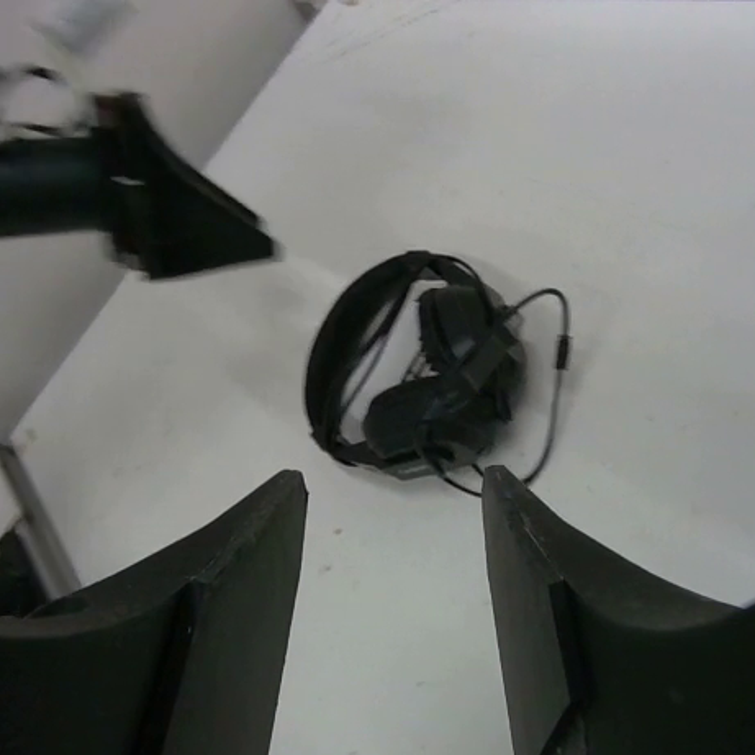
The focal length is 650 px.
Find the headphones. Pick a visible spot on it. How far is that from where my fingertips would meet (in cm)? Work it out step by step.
Where the fingertips would meet: pixel (393, 481), depth: about 14.9 cm
Headphones: pixel (433, 424), depth: about 37.8 cm
Ahead = object depth - fingertip depth = 37.8 - 14.9 = 22.9 cm
Right of the fingertips: about 1.5 cm
Down from the fingertips: about -0.3 cm
Distance = sqrt(ahead^2 + right^2 + down^2) = sqrt(22.9^2 + 1.5^2 + (-0.3)^2) = 23.0 cm
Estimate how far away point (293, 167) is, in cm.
70.5
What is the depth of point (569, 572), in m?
0.086
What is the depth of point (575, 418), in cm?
40.2
